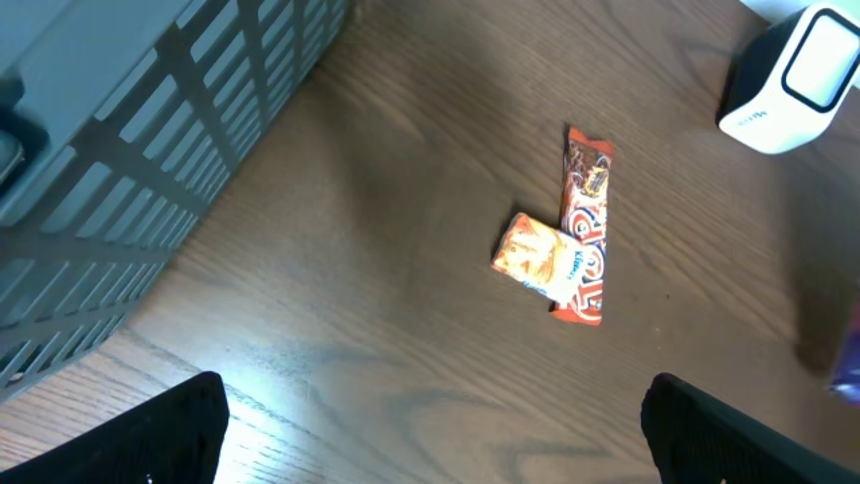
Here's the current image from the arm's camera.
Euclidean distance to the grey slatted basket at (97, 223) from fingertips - 0.16 m.
